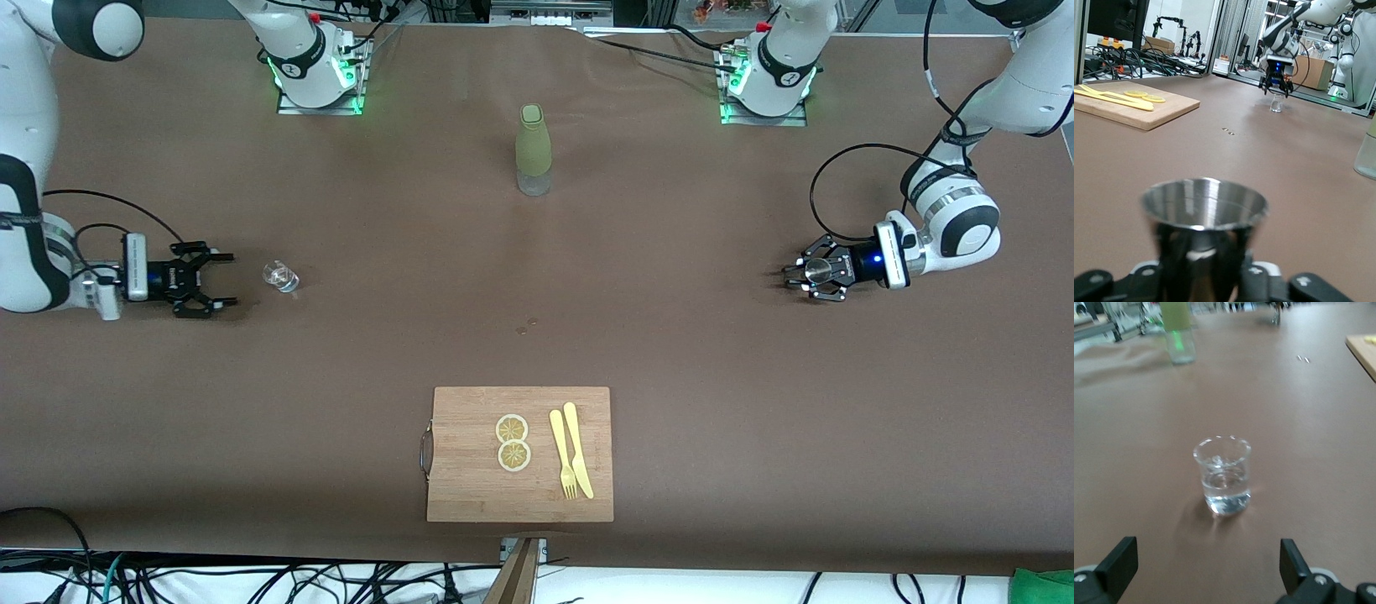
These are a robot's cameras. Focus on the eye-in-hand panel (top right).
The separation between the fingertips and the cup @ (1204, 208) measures 40 millimeters.
